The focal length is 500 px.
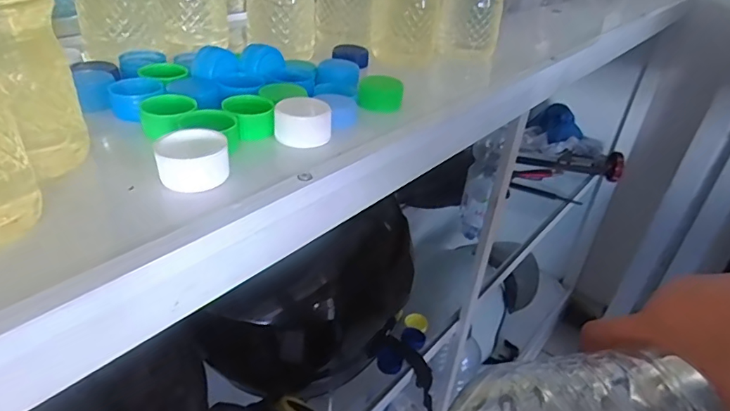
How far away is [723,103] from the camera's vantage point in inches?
35.08

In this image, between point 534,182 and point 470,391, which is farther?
point 534,182

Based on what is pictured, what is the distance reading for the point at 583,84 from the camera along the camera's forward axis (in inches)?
42.06

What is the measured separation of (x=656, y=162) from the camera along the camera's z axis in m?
1.045

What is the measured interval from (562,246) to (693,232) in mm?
304

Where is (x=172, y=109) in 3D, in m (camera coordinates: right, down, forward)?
(-0.111, -0.055, 0.290)

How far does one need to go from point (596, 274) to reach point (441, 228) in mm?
468

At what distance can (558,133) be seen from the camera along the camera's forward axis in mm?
1067

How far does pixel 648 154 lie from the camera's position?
1052 millimetres

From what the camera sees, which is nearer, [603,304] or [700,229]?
[700,229]

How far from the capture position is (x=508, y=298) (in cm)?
110.2

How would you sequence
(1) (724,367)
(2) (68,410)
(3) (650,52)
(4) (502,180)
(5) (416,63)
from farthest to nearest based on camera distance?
(3) (650,52), (4) (502,180), (5) (416,63), (2) (68,410), (1) (724,367)

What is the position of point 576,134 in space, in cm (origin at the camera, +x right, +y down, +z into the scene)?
(47.8, -16.1, 113.5)

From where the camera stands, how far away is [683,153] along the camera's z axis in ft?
3.259

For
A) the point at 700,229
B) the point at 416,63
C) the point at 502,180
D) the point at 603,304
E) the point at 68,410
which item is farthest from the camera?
the point at 603,304

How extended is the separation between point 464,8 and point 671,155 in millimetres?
784

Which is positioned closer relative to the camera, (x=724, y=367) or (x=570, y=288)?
(x=724, y=367)

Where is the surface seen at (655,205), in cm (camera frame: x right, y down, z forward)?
(63.5, 0.1, 109.6)

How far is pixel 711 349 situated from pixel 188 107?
309 mm

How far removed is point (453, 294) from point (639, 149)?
50.2 cm

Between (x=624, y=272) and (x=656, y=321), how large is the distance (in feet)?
3.519

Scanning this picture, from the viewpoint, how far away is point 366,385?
706 mm

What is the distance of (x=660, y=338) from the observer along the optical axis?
26.9 cm
